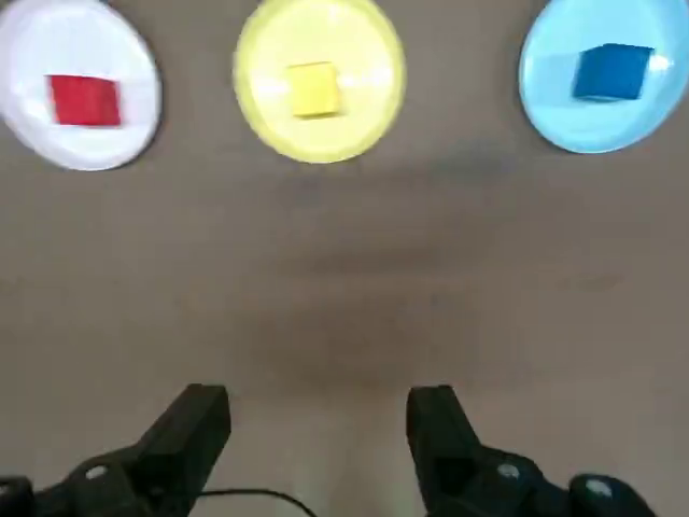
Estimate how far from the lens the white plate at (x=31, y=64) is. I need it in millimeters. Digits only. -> 465
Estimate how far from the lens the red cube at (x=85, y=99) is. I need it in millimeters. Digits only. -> 439
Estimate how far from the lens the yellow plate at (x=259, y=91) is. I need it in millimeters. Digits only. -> 473
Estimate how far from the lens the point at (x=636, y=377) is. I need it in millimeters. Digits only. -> 601
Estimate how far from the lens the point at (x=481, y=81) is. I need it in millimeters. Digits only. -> 476
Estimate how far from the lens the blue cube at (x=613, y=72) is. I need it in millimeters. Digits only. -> 431
